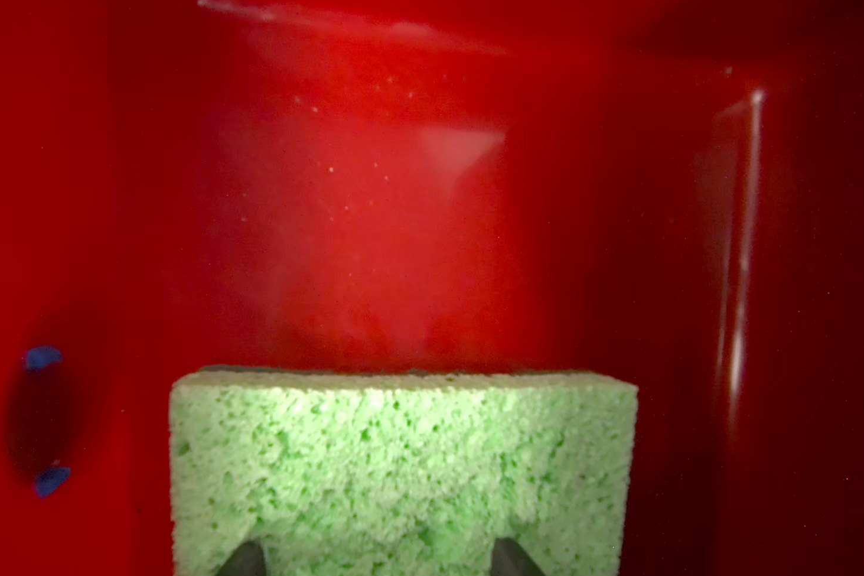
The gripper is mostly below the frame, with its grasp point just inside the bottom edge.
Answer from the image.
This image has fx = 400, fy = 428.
With a tolerance of 0.04 meters, is the gripper pointed at the bright green cellulose sponge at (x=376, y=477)?
=> Yes.
